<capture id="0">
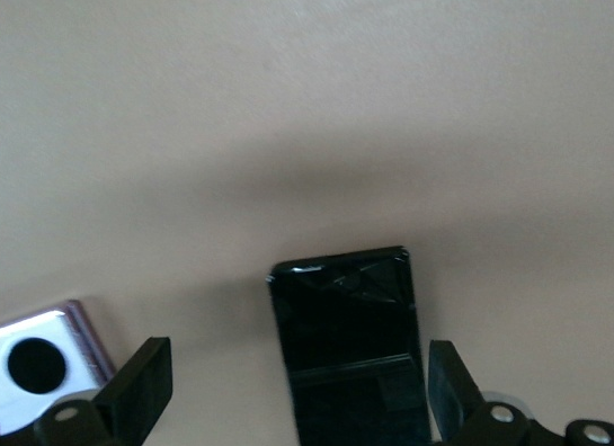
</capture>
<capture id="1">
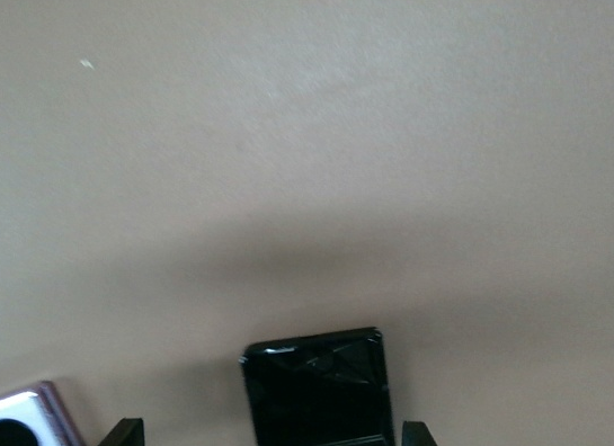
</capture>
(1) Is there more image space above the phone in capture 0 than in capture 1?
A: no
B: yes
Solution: A
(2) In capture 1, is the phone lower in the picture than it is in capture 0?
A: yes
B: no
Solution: A
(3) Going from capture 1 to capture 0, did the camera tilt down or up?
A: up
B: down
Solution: B
